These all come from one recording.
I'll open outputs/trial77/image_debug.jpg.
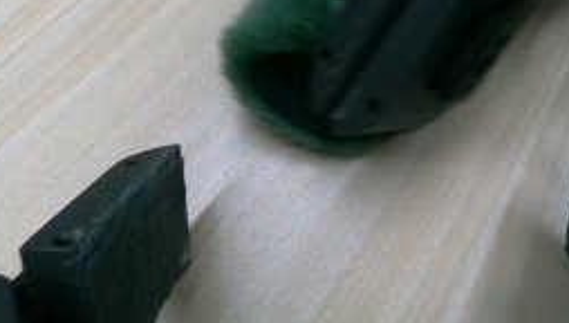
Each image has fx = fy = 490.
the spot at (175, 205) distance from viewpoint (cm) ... 9
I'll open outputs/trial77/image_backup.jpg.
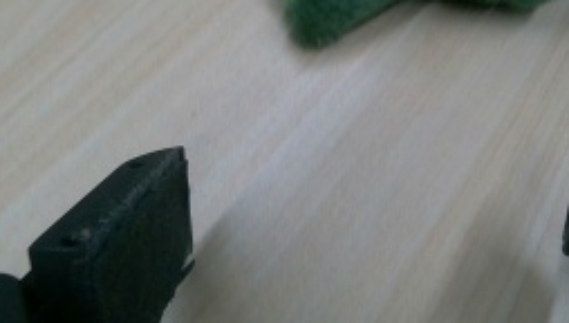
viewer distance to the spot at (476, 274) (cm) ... 11
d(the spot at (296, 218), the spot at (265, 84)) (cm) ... 4
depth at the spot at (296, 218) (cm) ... 11
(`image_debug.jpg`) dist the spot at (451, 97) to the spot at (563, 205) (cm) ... 4
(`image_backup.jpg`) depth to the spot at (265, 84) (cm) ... 13
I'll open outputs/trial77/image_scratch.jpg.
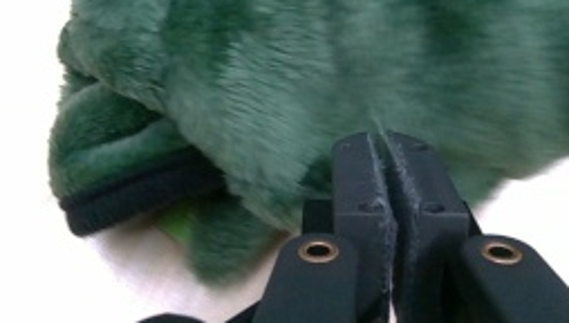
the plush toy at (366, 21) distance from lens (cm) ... 9
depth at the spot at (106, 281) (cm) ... 14
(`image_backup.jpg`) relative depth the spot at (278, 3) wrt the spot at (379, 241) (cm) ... 3
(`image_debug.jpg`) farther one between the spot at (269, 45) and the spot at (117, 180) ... spot at (269, 45)
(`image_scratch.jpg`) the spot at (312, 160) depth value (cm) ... 9
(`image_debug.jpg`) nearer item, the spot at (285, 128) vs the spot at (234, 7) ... spot at (285, 128)
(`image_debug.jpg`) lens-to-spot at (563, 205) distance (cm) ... 10
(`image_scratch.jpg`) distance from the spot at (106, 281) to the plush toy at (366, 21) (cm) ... 10
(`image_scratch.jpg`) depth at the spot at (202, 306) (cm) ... 13
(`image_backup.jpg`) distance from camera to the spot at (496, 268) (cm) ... 11
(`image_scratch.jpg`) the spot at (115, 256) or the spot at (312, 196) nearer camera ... spot at (312, 196)
